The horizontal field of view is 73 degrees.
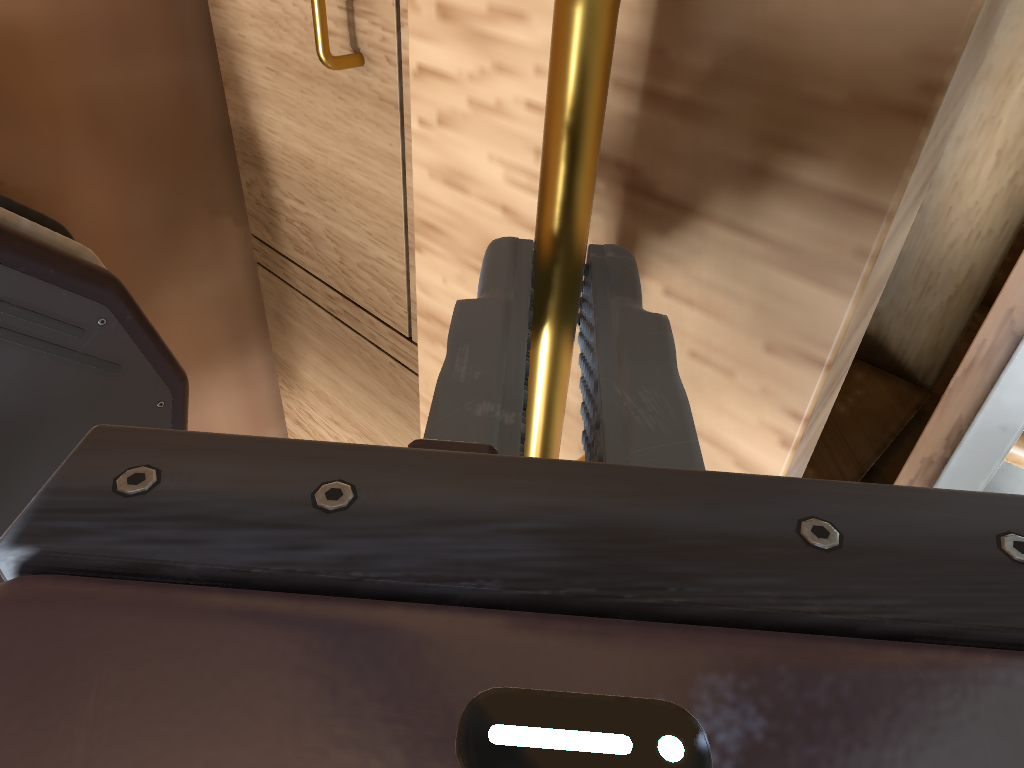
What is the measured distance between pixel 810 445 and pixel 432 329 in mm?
138

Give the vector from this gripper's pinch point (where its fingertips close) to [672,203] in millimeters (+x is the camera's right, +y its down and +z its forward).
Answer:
(27, -18, 2)

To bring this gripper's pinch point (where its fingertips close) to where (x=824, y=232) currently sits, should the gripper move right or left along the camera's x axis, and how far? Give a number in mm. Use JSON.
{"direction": "right", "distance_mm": 53}

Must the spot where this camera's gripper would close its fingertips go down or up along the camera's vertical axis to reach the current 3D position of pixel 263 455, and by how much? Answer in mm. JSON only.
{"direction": "down", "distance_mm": 32}

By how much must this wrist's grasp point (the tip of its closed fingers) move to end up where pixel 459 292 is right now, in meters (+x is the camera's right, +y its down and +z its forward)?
(-0.028, -0.007, 0.075)

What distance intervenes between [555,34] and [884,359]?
2.191 feet

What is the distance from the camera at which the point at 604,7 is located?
114 mm

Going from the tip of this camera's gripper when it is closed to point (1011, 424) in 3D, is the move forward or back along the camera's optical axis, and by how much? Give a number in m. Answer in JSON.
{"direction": "forward", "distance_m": 0.171}

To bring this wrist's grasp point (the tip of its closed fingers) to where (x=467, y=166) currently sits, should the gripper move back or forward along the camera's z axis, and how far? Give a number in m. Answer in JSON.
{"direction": "forward", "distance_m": 0.047}

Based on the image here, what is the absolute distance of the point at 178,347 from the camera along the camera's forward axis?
3.302 feet

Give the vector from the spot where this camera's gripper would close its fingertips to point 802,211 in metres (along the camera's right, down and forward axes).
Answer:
(0.049, -0.011, -0.019)

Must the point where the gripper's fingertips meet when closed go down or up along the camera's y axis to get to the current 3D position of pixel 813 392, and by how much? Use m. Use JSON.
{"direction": "down", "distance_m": 0.026}

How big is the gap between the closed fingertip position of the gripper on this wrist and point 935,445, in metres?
0.314

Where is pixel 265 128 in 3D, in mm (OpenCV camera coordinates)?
(-267, -277, 754)

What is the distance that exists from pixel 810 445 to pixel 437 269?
0.433 ft

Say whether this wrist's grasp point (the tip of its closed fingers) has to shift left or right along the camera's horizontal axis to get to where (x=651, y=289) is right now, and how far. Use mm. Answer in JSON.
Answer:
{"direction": "right", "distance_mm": 25}

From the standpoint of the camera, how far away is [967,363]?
0.350 metres

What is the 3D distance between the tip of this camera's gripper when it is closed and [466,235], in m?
0.069

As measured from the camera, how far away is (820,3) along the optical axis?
0.410ft

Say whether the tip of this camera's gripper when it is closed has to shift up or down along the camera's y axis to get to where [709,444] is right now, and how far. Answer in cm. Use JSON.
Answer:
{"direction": "down", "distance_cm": 4.0}
